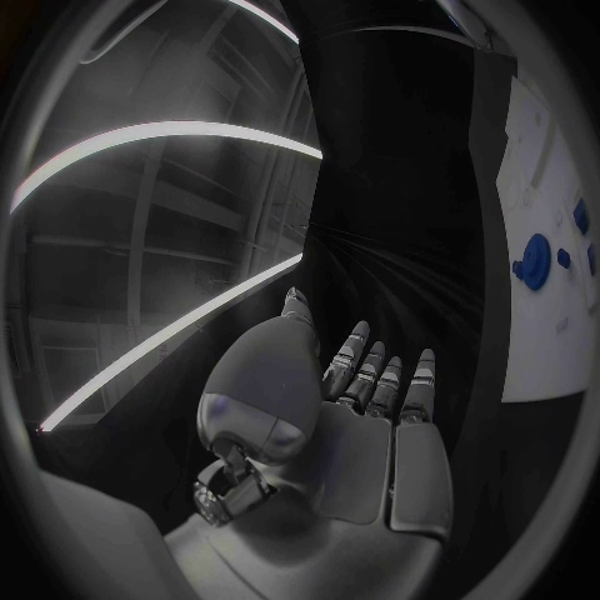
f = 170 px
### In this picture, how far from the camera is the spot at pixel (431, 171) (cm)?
Looks like 77.4 centimetres.

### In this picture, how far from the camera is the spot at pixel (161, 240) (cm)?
Looks like 157.6 centimetres.

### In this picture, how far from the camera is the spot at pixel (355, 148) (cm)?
Looks like 109.3 centimetres.

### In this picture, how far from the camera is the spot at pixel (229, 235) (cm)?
Looks like 231.4 centimetres.

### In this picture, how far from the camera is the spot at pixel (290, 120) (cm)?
Looks like 213.9 centimetres.

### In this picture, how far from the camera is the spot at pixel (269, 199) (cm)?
Looks like 236.3 centimetres.

